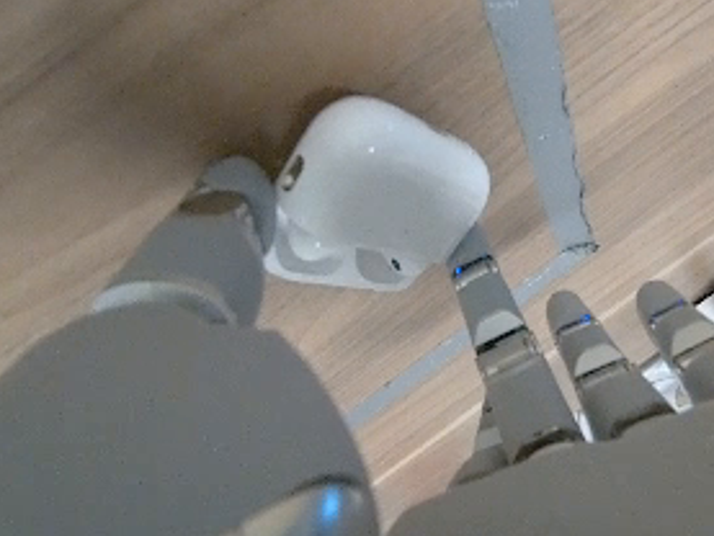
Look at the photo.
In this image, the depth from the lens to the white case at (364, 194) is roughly 13.1 cm.
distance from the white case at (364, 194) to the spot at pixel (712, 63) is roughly 15.4 cm
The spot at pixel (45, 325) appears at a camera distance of 16.3 cm.
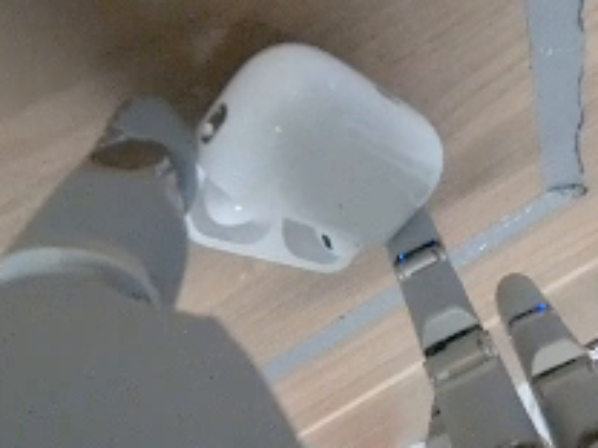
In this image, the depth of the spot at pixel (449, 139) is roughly 20.2 cm.
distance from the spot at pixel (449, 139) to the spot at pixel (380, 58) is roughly 4.7 cm
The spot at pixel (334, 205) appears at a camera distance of 13.7 cm.
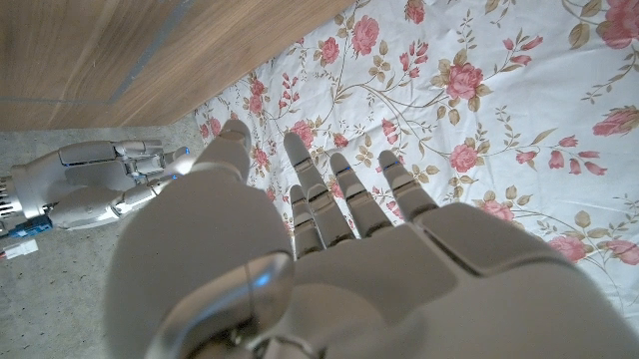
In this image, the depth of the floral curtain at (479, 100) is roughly 39.2 cm.
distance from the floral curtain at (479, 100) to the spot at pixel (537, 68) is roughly 7.8 cm
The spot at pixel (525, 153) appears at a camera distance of 37.6 cm.
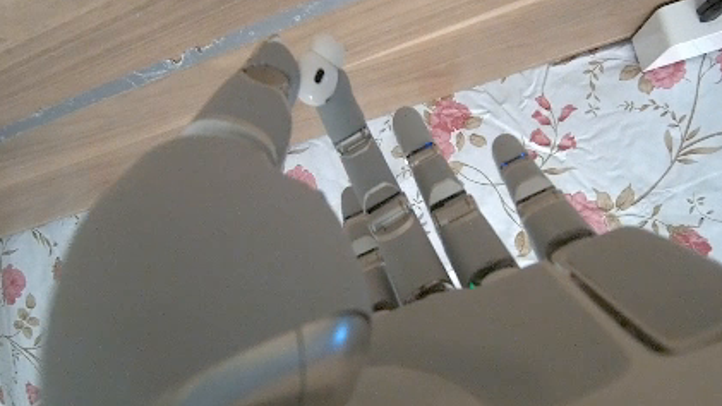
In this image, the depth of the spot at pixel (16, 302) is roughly 73.8 cm.
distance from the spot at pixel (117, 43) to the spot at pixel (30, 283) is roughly 67.0 cm
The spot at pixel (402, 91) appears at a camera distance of 46.9 cm.
